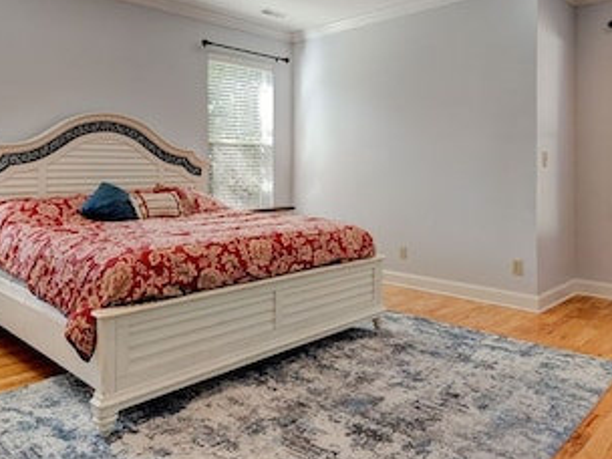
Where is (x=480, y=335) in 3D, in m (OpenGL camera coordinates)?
(1.14, -0.67, -3.56)

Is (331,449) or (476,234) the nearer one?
(331,449)

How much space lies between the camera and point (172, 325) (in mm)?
2514

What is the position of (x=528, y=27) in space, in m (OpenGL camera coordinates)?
(1.70, 1.55, -3.87)

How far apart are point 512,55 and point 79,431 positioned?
3762mm

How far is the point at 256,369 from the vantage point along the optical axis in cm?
299

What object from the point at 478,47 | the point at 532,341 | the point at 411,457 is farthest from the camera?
the point at 478,47

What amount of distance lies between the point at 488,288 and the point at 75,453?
10.7 ft

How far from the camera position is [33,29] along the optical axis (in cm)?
383

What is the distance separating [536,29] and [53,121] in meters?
3.76

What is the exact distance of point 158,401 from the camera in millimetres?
2614

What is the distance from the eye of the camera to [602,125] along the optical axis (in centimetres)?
437

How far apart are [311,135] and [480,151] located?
199 centimetres

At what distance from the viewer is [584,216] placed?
179 inches

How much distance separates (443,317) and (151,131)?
2.83 m

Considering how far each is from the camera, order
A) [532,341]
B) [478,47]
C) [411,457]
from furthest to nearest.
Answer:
[478,47]
[532,341]
[411,457]

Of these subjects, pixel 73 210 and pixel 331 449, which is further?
pixel 73 210

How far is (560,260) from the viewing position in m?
4.41

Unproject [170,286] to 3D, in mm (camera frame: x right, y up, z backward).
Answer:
(-624, -248, -2478)

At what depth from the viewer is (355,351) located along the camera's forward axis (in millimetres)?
3268

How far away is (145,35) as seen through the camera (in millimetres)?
4484

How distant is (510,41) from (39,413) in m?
3.92

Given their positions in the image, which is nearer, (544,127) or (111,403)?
(111,403)
